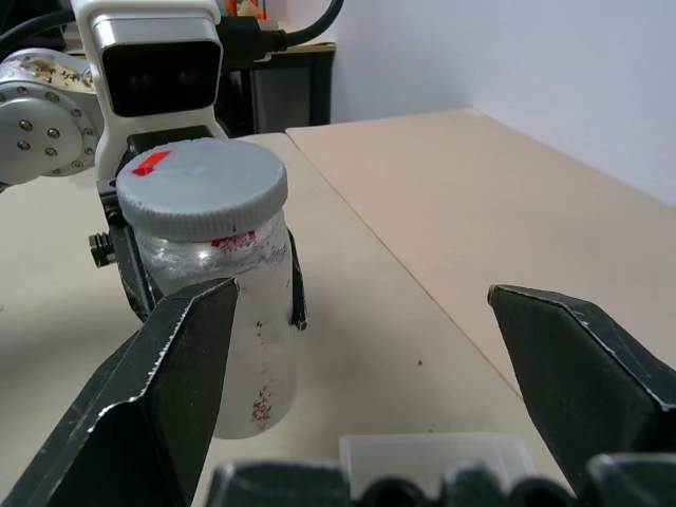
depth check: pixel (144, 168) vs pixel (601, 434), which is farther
pixel (144, 168)

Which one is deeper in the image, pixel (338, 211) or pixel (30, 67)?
pixel (338, 211)

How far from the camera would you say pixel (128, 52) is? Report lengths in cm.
14.4

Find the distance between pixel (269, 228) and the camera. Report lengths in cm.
12.6

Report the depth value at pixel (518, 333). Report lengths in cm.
9.1

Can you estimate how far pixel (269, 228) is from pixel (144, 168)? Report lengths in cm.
4.3

